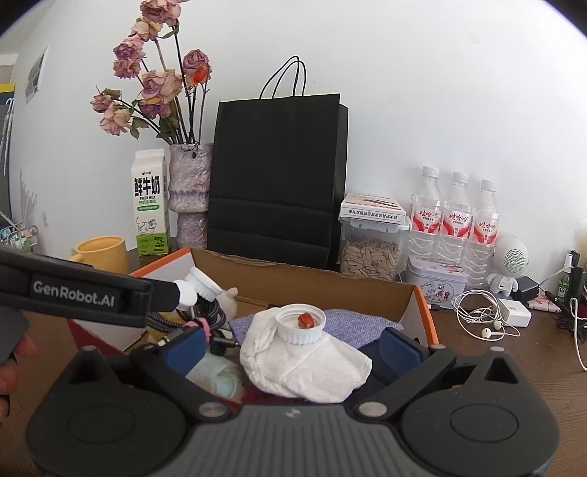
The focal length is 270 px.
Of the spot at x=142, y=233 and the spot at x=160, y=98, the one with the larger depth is the spot at x=142, y=233.
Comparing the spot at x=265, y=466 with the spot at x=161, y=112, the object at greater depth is the spot at x=161, y=112.
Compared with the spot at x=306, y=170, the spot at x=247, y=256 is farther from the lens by 9 cm.
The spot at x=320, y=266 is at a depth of 48 cm.
